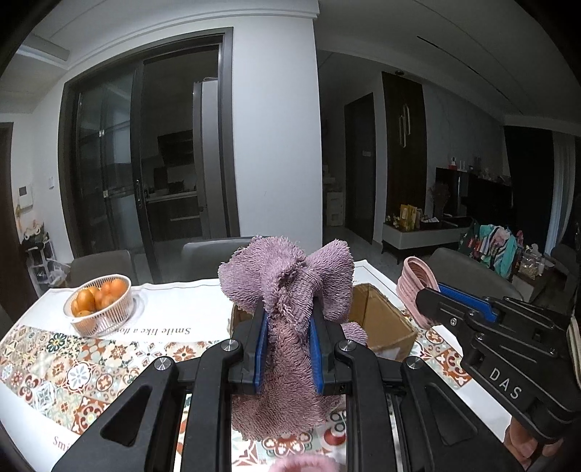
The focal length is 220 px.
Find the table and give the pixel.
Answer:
(73, 374)

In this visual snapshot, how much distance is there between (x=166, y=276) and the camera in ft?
6.105

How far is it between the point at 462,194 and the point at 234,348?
139.20 inches

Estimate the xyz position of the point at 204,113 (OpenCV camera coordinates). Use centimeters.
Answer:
(-60.4, -97.2, 133.0)

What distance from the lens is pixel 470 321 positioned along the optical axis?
86mm

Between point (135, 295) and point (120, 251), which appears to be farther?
point (120, 251)

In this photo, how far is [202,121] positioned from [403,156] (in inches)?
86.19

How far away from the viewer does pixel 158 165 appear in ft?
9.866

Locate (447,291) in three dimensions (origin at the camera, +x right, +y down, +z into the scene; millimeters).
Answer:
(113, 31, 127)

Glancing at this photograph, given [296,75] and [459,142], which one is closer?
[296,75]

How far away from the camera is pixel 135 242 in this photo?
147.2 cm

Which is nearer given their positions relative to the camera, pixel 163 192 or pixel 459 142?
pixel 459 142

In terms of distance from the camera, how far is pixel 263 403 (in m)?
0.089

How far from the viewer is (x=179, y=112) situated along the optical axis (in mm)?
2747

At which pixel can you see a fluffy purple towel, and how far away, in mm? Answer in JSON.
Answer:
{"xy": [291, 276], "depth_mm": 114}

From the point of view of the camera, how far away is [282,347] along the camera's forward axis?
0.101 m

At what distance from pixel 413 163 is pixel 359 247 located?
4.302 feet

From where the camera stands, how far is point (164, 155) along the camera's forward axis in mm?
2967

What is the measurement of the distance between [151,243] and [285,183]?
1.096m
